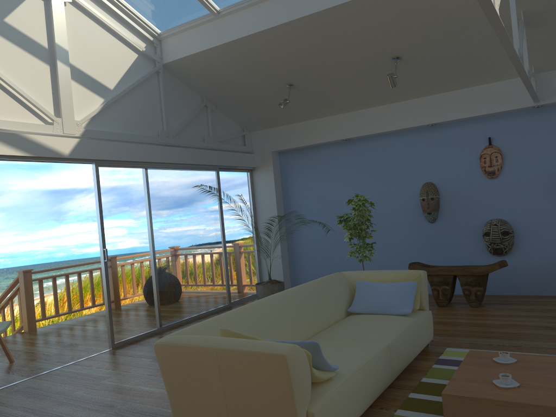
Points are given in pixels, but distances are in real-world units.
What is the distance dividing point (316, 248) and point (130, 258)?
291cm

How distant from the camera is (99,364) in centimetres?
456

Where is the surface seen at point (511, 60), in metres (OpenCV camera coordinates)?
(1.73, -1.09, 3.56)

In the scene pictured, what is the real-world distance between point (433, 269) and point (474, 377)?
2.95 m

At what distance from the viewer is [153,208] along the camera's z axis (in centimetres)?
573

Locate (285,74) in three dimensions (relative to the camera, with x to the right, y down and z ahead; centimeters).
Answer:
(9, -166, 595)

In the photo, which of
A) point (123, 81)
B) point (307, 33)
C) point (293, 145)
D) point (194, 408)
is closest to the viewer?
point (194, 408)

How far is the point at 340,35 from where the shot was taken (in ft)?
16.9

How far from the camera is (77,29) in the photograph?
16.6 feet

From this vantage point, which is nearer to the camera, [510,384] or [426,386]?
[510,384]

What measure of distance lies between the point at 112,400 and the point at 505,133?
512cm

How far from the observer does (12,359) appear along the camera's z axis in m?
4.94

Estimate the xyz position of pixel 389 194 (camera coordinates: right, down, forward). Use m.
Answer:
(1.53, -0.19, 6.61)

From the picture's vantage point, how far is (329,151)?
706 cm

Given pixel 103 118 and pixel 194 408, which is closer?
pixel 194 408

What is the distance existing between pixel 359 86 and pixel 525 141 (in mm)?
2082

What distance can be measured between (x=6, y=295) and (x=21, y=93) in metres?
3.53

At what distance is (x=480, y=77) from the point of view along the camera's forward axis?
18.4 ft

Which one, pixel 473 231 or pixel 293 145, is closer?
pixel 473 231

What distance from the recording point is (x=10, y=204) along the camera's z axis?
10456 millimetres

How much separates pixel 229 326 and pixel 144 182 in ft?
10.3

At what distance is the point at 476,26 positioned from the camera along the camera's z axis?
483 centimetres

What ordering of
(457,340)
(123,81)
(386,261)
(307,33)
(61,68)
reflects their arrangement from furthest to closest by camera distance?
(386,261) > (123,81) > (307,33) > (61,68) > (457,340)
